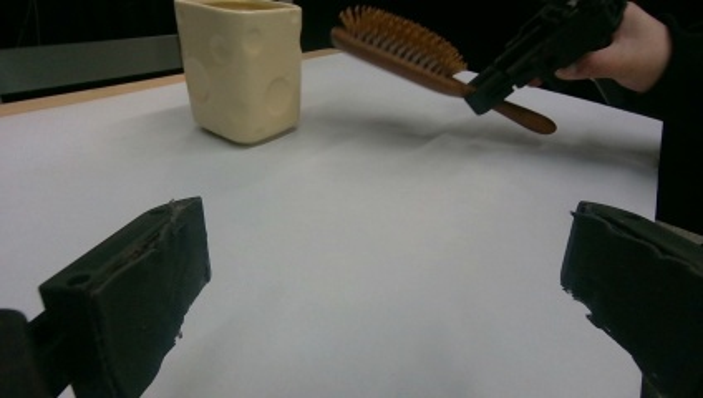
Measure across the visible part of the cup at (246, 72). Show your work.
True size ≈ 9.9 cm
Endpoints: (184, 72), (300, 72)
Size in pixels = 300 − 184 = 116 px
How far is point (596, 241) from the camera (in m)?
0.077
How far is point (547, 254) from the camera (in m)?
0.240
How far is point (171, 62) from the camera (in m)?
1.660
